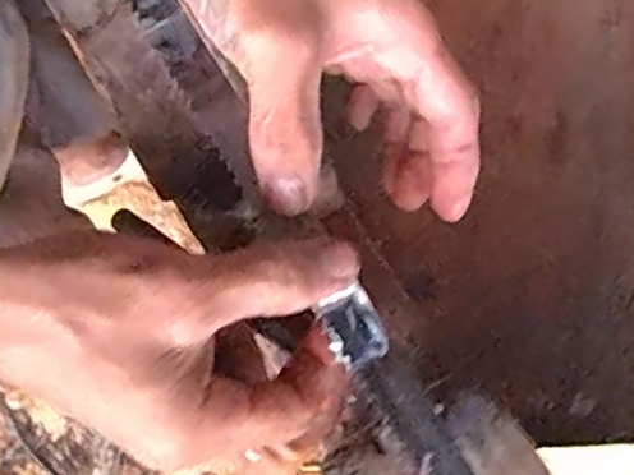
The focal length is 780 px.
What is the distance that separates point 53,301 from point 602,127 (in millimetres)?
329

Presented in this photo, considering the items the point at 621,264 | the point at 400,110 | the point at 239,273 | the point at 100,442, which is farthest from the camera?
the point at 100,442

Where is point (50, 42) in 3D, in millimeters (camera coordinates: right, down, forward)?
(-262, -192, 778)

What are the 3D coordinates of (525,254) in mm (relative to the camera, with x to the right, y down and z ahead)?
(119, 10, 439)

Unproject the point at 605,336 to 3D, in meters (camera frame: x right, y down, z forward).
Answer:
(0.158, 0.054, 0.418)

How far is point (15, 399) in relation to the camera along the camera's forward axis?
1290 mm

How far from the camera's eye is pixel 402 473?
26.3cm

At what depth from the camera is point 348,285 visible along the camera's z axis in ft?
0.919

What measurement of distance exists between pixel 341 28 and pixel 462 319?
0.216 m

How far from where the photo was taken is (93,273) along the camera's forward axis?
25.1cm

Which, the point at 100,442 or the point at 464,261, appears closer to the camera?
the point at 464,261

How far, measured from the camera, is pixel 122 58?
32.1 centimetres

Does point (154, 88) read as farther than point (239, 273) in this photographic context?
Yes

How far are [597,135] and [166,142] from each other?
261 millimetres

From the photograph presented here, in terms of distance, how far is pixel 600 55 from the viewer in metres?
0.463

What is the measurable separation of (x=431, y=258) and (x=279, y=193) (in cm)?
18.0

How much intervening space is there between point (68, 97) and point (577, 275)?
0.620 metres

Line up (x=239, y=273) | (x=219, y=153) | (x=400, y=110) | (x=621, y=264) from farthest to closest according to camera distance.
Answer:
(x=621, y=264)
(x=400, y=110)
(x=219, y=153)
(x=239, y=273)

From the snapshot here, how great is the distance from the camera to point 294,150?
0.272m

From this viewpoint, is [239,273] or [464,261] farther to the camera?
[464,261]

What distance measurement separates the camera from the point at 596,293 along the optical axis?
1.395 feet

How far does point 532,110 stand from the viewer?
0.456 meters

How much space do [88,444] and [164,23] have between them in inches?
42.94
